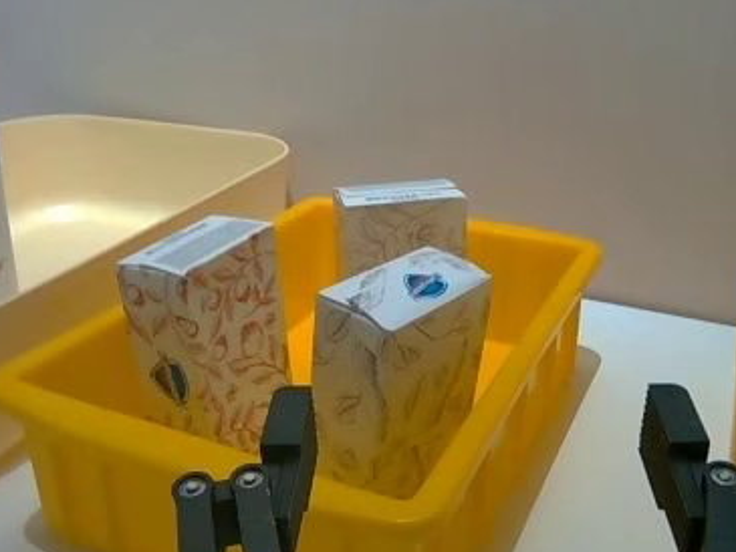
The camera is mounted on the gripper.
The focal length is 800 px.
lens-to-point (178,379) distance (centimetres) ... 33
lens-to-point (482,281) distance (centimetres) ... 30
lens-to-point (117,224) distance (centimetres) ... 63
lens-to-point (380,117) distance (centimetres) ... 54
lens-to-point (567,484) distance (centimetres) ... 35
